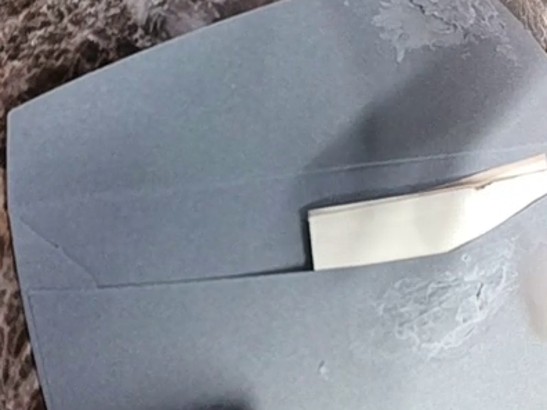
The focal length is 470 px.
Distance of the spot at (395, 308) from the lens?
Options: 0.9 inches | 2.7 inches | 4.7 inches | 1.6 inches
4.7 inches
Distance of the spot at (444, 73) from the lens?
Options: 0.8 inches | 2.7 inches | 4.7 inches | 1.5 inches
4.7 inches
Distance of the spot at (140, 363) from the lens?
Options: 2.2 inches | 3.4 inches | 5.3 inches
3.4 inches
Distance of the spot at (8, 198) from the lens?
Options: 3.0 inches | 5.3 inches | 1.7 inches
3.0 inches
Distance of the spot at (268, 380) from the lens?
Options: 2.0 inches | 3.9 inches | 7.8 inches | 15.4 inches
3.9 inches
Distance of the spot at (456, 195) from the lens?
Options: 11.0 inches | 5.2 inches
5.2 inches
